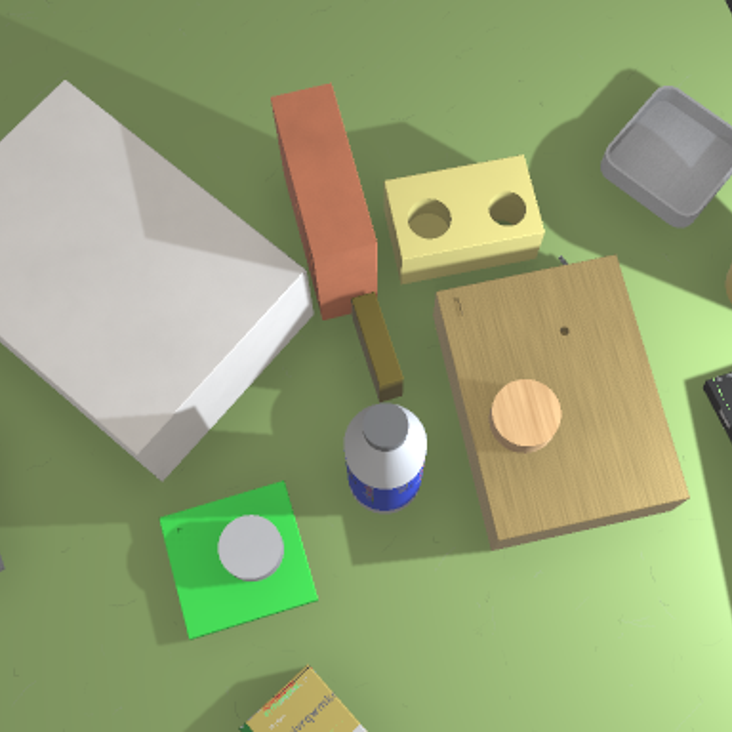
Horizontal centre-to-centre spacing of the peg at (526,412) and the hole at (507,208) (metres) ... 0.177
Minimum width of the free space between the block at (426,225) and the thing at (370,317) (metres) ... 0.033
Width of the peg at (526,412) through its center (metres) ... 0.052
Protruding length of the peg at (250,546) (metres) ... 0.019
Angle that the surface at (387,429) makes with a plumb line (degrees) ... 90
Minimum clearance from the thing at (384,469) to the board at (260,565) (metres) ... 0.049
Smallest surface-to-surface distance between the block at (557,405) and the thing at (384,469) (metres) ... 0.040
